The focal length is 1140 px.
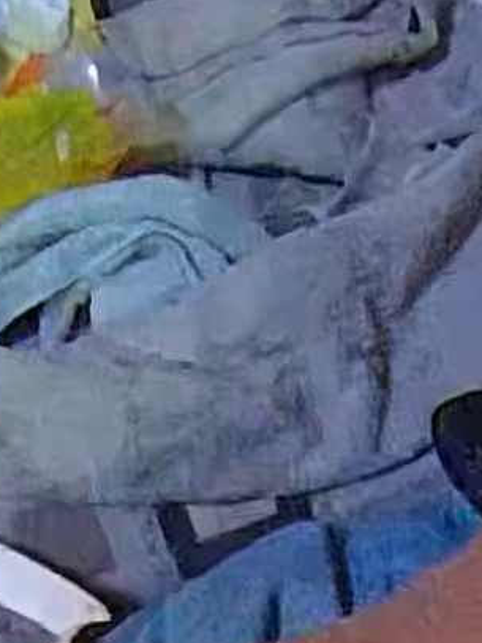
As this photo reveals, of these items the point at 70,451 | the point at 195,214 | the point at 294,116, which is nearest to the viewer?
the point at 70,451

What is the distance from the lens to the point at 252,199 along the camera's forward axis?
663 mm

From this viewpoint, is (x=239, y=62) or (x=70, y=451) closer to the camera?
(x=70, y=451)

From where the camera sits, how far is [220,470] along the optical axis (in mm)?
521

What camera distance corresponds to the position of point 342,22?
711 millimetres

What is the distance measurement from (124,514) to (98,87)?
243 mm

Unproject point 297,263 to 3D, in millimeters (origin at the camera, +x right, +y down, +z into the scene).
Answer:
(26, -27, 543)

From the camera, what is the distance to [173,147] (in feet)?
2.178

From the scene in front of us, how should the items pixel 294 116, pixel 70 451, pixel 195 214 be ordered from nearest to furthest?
1. pixel 70 451
2. pixel 195 214
3. pixel 294 116

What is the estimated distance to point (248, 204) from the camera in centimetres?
66.0

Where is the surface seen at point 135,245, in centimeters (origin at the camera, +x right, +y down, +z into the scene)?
(-5.3, -3.8, 57.4)

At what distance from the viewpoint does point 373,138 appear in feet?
2.063

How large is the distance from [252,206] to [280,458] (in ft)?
0.619

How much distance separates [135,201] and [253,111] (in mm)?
122

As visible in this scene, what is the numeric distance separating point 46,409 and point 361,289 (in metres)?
0.158

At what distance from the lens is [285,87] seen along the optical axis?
67.8 cm

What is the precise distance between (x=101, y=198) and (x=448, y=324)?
0.183m

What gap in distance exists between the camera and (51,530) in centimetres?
51.4

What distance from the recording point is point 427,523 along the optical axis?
526 mm

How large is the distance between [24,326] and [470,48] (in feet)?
1.108

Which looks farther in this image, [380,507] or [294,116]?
[294,116]

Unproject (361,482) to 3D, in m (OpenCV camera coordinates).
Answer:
(0.055, 0.074, 0.527)

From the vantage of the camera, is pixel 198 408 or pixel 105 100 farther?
pixel 105 100
